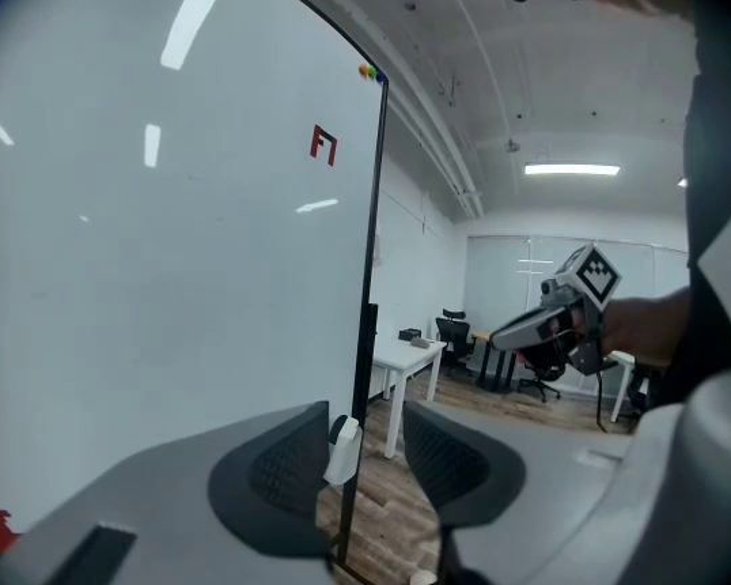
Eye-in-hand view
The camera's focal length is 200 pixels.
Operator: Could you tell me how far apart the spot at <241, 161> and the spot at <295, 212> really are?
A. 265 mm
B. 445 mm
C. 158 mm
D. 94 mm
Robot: D.
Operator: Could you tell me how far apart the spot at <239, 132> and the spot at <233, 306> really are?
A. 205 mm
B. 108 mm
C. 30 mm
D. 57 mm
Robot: A.
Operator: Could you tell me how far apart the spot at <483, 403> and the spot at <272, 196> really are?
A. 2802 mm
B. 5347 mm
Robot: A.
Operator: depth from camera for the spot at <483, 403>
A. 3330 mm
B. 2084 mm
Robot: B.
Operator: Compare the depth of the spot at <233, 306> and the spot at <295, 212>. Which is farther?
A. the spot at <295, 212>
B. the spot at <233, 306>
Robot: A.
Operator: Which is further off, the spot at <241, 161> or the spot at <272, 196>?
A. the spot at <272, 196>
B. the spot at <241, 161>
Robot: A.
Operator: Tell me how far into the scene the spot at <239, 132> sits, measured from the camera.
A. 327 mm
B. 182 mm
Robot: B.
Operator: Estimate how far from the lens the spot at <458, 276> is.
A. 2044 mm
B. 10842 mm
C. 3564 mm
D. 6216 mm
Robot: C.
